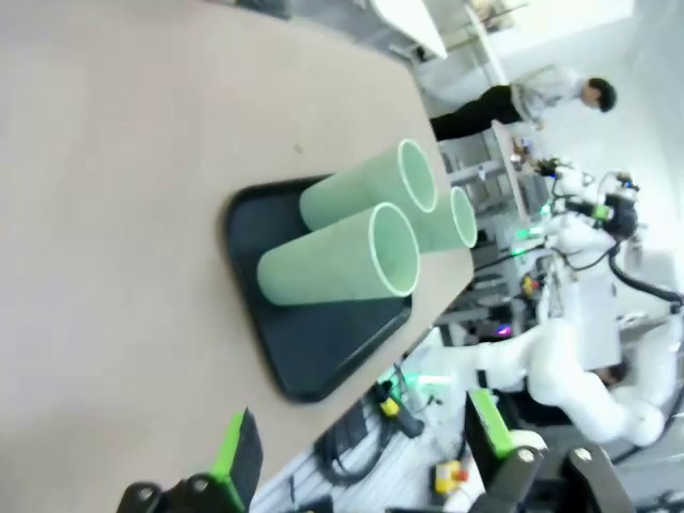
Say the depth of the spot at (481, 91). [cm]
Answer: roughly 359.4 cm
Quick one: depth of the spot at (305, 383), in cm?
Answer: roughly 44.9 cm
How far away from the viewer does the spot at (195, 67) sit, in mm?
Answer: roughly 404 mm
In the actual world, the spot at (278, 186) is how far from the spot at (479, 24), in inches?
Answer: roughly 130.7 in
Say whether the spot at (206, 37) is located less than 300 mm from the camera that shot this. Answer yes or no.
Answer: no
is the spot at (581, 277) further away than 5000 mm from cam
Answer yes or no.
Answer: no
